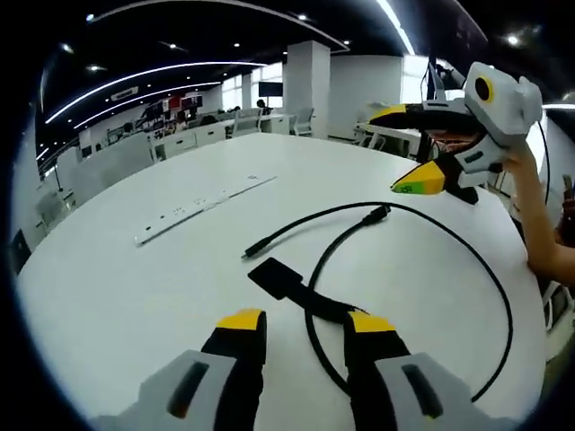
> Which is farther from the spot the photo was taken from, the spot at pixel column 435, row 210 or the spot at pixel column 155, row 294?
the spot at pixel column 435, row 210
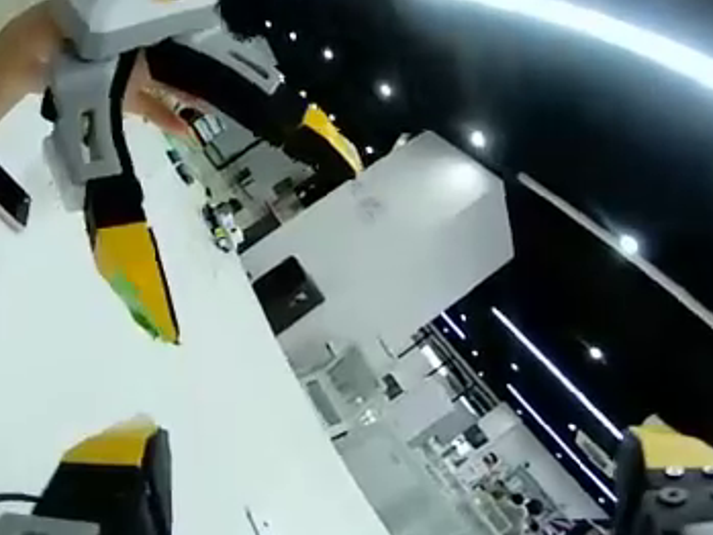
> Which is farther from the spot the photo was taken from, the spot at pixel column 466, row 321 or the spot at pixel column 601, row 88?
the spot at pixel column 466, row 321
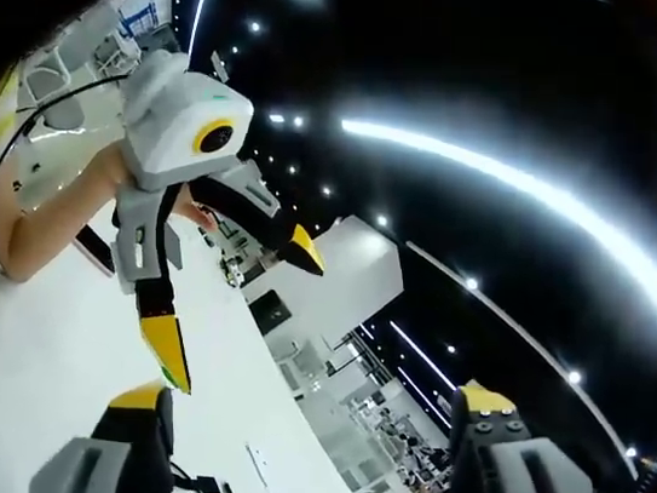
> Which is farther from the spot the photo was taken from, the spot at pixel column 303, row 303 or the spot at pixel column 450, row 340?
the spot at pixel column 450, row 340
